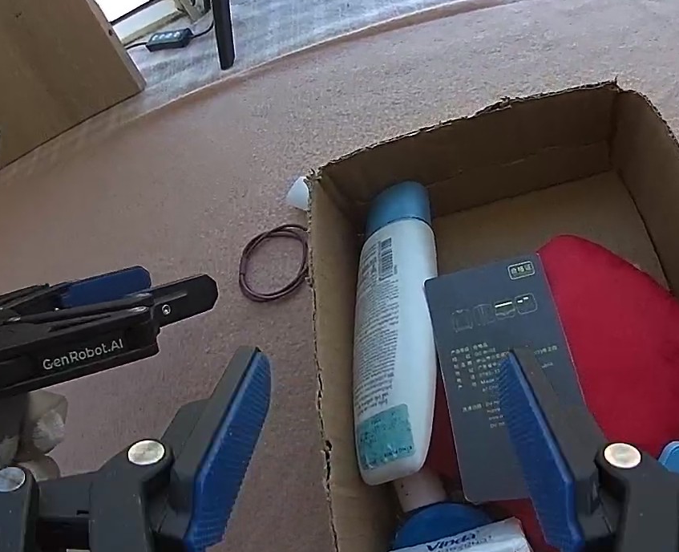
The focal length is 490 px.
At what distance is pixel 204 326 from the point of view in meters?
0.30

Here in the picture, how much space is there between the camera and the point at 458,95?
31.1 centimetres

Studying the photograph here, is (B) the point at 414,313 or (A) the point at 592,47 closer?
(B) the point at 414,313

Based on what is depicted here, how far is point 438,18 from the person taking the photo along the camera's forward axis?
0.35 metres

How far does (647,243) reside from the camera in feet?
0.71

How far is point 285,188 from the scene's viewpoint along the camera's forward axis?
0.33 meters

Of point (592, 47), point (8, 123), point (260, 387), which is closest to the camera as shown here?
point (260, 387)

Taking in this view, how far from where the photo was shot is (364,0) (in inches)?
15.99

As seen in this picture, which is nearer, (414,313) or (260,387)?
(260,387)

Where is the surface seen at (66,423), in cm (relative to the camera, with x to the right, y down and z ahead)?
(-20.1, 11.1, 31.4)

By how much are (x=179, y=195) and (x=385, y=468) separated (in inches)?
10.75

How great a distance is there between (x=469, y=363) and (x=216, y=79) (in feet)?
1.19

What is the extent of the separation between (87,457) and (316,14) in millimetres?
422

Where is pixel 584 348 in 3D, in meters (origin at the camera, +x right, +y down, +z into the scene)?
(0.093, 0.029, 0.172)

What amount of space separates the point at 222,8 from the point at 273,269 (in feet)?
0.87

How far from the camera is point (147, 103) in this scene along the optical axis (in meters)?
0.46

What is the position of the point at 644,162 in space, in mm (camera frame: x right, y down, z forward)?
(148, -53, 204)

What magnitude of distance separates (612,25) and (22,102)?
0.61m

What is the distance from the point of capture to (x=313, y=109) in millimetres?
354

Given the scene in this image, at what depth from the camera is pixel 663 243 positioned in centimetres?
20.4

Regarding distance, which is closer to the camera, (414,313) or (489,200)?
(414,313)

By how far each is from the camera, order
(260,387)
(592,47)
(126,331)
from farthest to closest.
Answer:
(592,47) > (126,331) > (260,387)

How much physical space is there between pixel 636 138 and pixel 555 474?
196 mm
